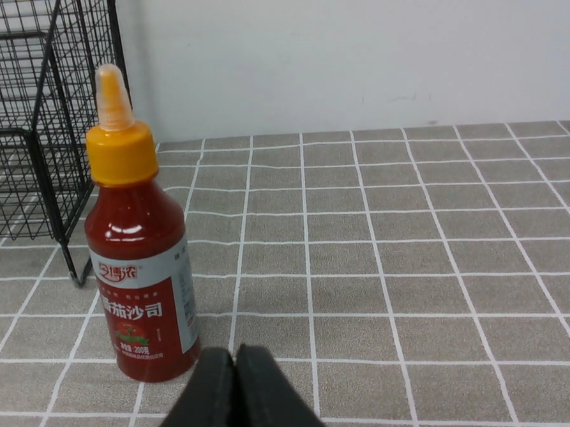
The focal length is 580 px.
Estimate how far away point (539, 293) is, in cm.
36.0
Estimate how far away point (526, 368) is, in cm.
31.2
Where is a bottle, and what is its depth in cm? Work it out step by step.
Location: (136, 225)
Opposite edges: (84, 229), (183, 215)
Span in the image = √((183 - 84)² + (229 - 215)²) = 100 px
Physical span ≈ 4.9 cm
Depth = focal length × physical span / span in the image = 580 × 4.9 / 100 = 28.4 cm
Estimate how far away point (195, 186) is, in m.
0.52
